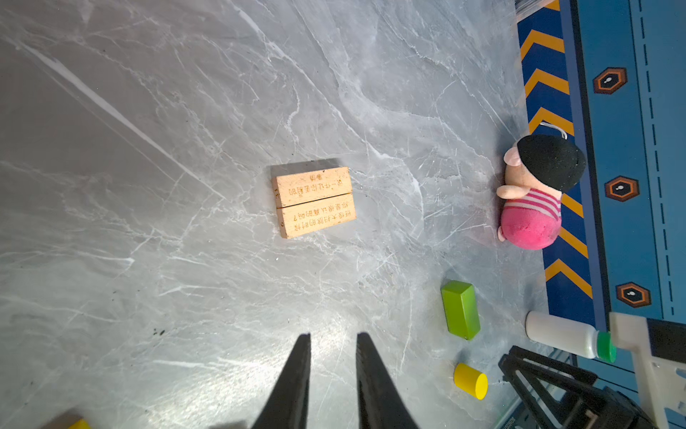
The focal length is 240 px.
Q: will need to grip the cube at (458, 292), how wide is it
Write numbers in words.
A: four centimetres
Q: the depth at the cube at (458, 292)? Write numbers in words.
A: thirty-one centimetres
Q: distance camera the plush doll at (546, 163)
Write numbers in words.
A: thirty-seven centimetres
